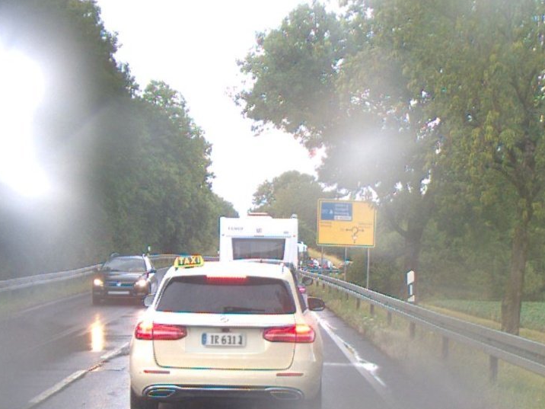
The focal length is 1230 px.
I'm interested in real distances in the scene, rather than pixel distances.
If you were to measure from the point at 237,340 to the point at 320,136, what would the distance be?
33.3 m

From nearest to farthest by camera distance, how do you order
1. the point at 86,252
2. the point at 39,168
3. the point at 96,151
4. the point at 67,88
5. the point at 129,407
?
the point at 129,407, the point at 67,88, the point at 39,168, the point at 96,151, the point at 86,252

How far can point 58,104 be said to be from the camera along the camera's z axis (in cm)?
4062

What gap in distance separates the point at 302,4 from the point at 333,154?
5.26 metres

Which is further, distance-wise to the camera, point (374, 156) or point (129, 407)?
point (374, 156)

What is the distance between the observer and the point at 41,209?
47.6 m

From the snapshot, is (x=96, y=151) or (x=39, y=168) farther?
(x=96, y=151)

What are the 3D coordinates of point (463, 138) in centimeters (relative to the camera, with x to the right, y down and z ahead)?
(417, -135, 2676)

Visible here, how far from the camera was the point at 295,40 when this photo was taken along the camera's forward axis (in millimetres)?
43842

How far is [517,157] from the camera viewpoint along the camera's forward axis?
99.5 ft

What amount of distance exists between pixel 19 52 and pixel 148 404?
25.8 m

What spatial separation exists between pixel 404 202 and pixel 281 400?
3216 centimetres

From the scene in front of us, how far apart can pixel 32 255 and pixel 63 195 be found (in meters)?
5.81

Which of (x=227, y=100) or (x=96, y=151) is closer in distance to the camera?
(x=227, y=100)

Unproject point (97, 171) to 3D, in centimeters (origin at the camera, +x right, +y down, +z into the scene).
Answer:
(-839, -149, 5889)

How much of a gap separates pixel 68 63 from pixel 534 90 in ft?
46.9

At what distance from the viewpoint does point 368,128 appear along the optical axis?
141ft

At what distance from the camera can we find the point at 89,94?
49365mm

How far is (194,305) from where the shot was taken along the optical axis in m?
10.9

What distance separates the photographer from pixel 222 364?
10.7 metres

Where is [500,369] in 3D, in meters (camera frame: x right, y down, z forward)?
(3.18, 2.19, 17.06)

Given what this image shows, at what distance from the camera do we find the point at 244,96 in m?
47.3

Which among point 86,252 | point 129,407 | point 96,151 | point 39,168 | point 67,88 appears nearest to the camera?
point 129,407
